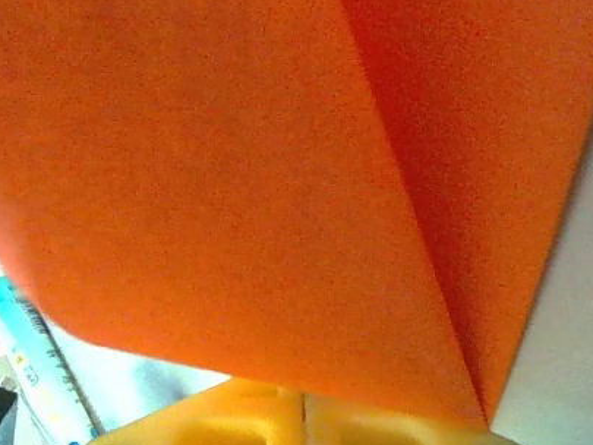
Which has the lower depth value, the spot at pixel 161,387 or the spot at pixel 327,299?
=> The spot at pixel 327,299 is in front.
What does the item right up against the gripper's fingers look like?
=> a folded orange sheet or cloth
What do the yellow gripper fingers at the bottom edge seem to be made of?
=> plastic
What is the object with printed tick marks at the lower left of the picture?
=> a ruler or measuring scale
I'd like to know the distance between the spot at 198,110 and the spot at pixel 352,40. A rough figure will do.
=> That's roughly 18 mm.
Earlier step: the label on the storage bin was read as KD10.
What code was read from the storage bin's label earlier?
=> KD10
